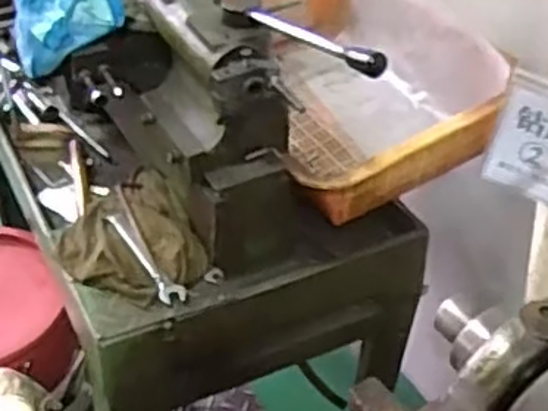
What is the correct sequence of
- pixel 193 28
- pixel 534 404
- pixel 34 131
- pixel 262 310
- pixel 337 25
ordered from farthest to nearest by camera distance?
pixel 337 25, pixel 34 131, pixel 262 310, pixel 193 28, pixel 534 404

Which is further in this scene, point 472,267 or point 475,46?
point 472,267

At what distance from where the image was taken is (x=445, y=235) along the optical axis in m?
1.30

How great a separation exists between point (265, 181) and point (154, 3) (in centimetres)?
20.5

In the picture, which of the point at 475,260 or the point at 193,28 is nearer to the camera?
the point at 193,28

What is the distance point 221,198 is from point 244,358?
0.664 feet

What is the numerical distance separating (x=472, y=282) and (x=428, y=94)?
1.301 feet

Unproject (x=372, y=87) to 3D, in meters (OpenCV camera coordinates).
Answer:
(0.123, -0.149, 1.076)

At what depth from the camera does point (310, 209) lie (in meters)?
0.91

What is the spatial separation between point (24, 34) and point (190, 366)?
1.250ft

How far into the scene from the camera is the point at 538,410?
0.44m

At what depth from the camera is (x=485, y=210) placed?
1260 millimetres

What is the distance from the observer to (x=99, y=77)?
0.84 metres

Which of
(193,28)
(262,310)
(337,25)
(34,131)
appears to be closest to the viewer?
(193,28)

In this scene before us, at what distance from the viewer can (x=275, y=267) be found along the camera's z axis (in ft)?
2.94

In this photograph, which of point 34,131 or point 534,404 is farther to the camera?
point 34,131

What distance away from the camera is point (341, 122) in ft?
3.43

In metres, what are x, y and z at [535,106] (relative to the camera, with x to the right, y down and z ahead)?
(0.185, -0.070, 0.618)

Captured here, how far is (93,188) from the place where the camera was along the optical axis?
3.286ft

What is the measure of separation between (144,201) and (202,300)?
0.14m

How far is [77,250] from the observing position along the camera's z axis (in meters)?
0.84

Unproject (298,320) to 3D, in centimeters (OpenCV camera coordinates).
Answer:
(2.6, 12.4, 90.3)

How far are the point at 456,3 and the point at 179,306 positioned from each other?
2.105 ft
